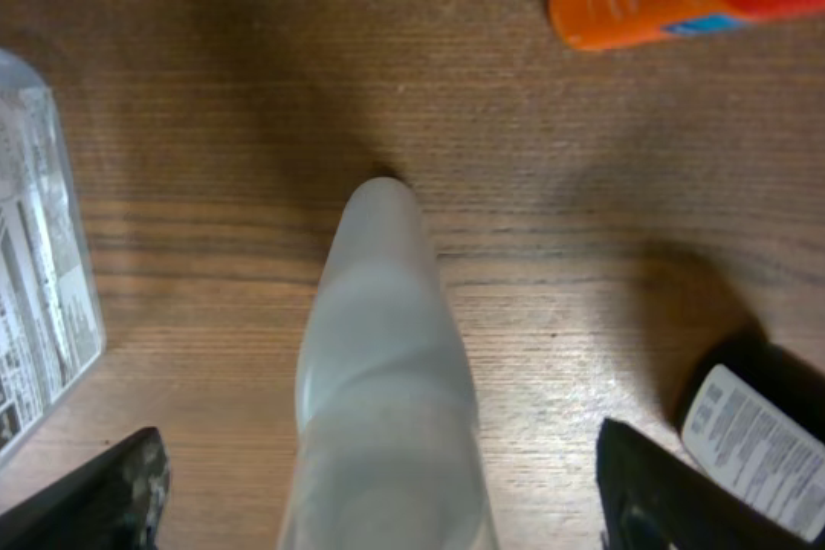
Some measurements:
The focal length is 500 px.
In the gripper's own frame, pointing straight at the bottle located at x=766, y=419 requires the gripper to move down.
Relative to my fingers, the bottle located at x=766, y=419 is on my right.
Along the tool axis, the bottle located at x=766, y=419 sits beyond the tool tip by 5 cm.
